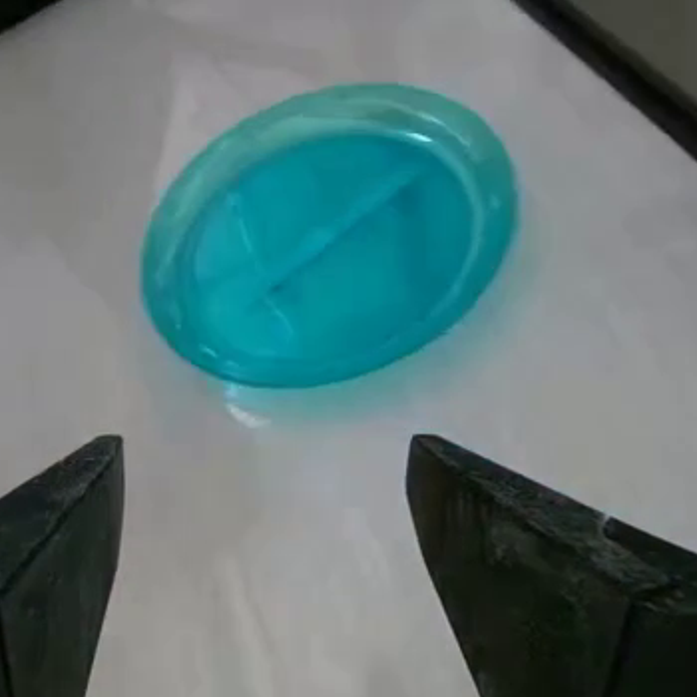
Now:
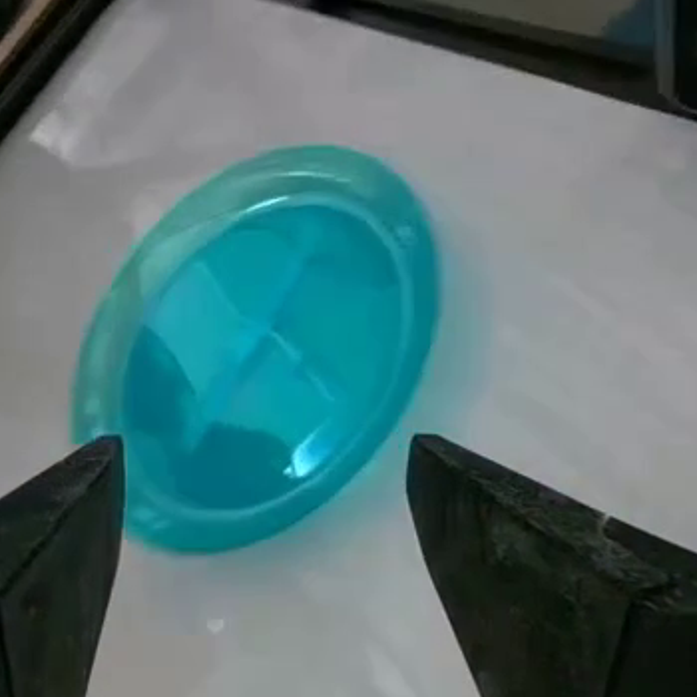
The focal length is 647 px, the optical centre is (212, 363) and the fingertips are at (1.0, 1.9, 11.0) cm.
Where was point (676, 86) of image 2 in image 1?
out of view
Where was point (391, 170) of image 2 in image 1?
[502, 146]
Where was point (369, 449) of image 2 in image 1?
[398, 353]
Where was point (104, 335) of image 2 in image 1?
[196, 179]
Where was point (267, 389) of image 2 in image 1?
[321, 283]
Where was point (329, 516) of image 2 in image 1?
[349, 395]
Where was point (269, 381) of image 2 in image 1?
[325, 277]
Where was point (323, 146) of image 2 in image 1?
[454, 101]
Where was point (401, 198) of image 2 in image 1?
[503, 173]
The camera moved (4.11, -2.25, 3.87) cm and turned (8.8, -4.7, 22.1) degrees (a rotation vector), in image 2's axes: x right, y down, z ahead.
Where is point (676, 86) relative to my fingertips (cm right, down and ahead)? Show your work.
Match in image 1: out of view, so can't triangulate
Depth by eye ~ 16.5 cm
Right of the camera ~ 12.0 cm
Down from the camera ~ -7.2 cm
From the fingertips = (right, down, depth) - fingertips = (12.0, -7.2, 16.5) - (1.0, 1.9, 11.0) = (11.0, -9.1, 5.5) cm
Would the fingertips close on that exact spot? no
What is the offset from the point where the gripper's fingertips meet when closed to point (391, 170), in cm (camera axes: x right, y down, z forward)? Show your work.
Match in image 1: (502, 146)
Lens distortion: small
With the camera's turn undone = (502, 146) rotated by (-8.8, 4.7, -22.1) degrees = (466, 144)
Shift in x = 466 - 391 = 75 px
Pixels from centre = 466 - 212 = 254 px
Depth = (focal length * move right - pixels from centre * move ahead) / shift = (647 * 4.11 - 254 * 3.87) / 75 = (2659.17 - 982.98) / 75 = 1676.19 / 75 = 22.3 cm
Right of the camera = (x - centre x) * depth / focal length = (391 - 212) * 22.3 / 647 = 6.2 cm
Down from the camera = (y - centre y) * depth / focal length = (170 - 363) * 22.3 / 647 = -6.7 cm
From the fingertips = (right, down, depth) - fingertips = (6.2, -6.7, 22.3) - (1.0, 1.9, 11.0) = (5.2, -8.6, 11.3) cm
Would the fingertips close on that exact spot? no
